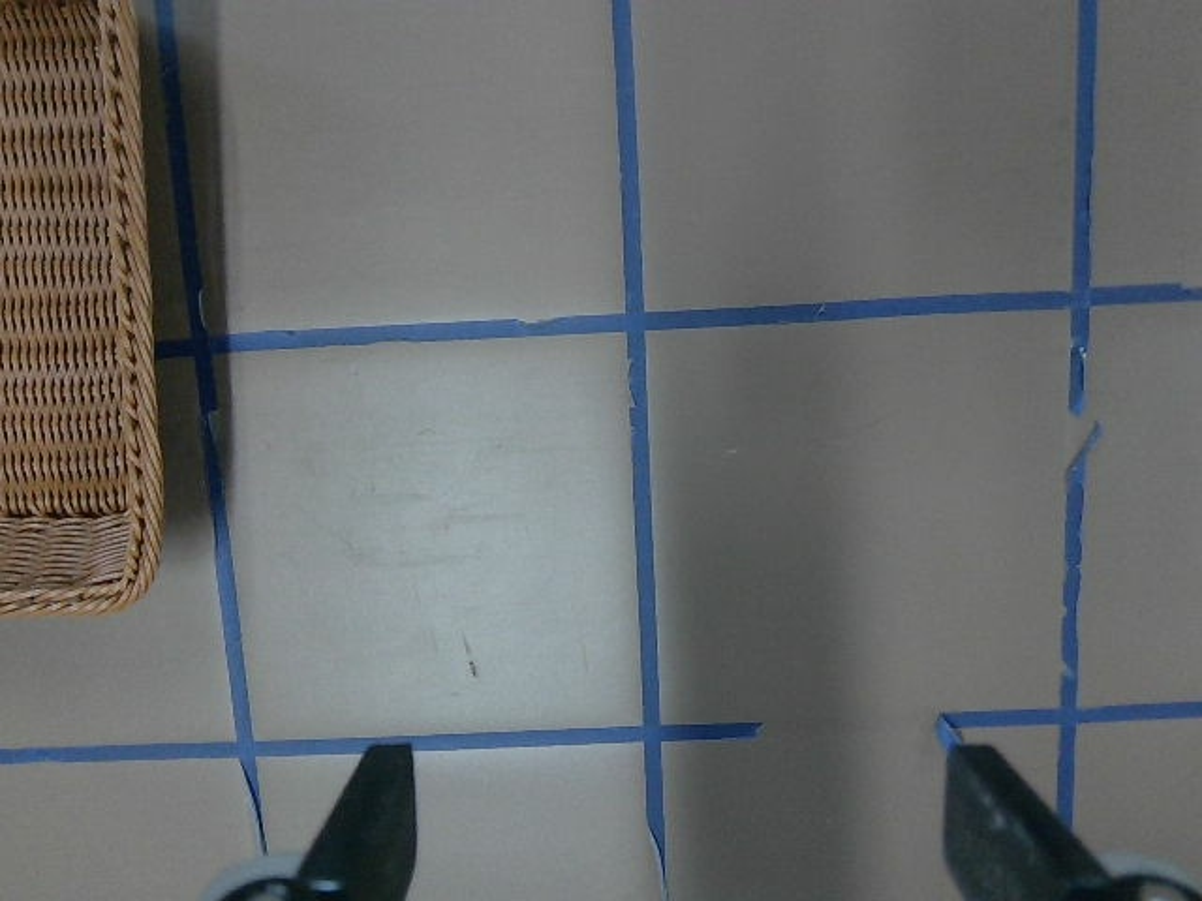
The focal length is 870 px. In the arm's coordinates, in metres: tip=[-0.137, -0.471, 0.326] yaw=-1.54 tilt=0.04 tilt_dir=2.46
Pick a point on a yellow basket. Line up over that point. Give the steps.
Yellow basket: at (81, 464)
Going straight down, the gripper lands at: (642, 477)
Gap right in the picture: about -0.307 m
Gap up in the picture: about 0.013 m
Picture right, in the arm's axes = (cos(yaw), sin(yaw)) = (cos(-1.54), sin(-1.54)) = (0.031, -1.000)
Picture up, in the arm's axes = (-sin(yaw), cos(yaw)) = (1.000, 0.031)
Move = gap right * picture right + gap up * picture up = -0.307 * (0.031, -1.000) + 0.013 * (1.000, 0.031) = (0.003, 0.307) m
Goal = tip + move = (-0.137, -0.471) + (0.003, 0.307) = (-0.134, -0.164) m
Length of the move = sqrt(0.003^2 + 0.307^2) = 0.307 m
Lined up before moving (within 0.02 m)? 0.307 >= 0.02, so no
